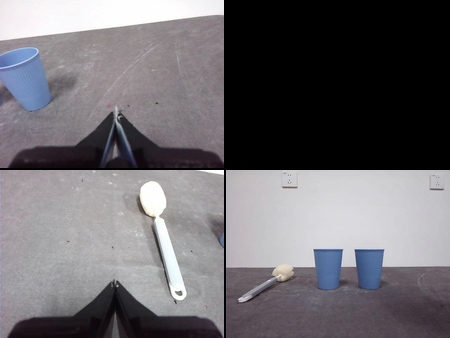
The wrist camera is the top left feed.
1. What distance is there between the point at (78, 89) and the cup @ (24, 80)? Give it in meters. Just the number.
0.114
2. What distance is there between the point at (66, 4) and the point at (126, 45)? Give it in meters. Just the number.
0.340
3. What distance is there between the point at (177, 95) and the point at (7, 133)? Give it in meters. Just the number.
0.311
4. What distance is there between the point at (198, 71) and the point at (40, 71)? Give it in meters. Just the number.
0.326
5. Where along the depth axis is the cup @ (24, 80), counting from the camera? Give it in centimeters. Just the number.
28.4
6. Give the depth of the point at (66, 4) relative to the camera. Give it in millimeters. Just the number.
679
